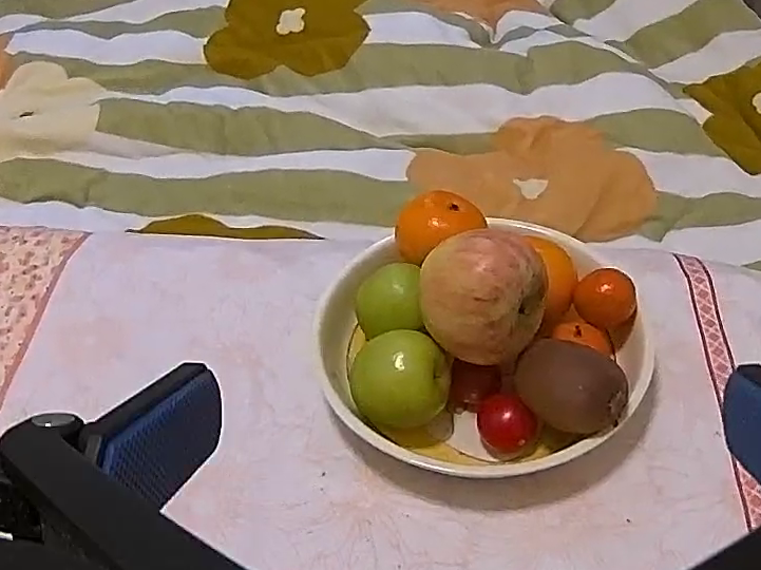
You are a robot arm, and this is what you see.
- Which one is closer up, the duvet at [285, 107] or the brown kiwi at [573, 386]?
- The brown kiwi.
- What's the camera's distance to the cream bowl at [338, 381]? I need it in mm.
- 436 millimeters.
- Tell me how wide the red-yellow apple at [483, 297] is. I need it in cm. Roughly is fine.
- 7 centimeters.
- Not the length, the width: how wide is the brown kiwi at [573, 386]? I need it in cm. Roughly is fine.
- 6 centimeters.
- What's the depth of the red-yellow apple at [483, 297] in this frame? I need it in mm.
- 390 millimeters.
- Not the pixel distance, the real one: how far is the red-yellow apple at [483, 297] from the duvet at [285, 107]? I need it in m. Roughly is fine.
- 0.68 meters.
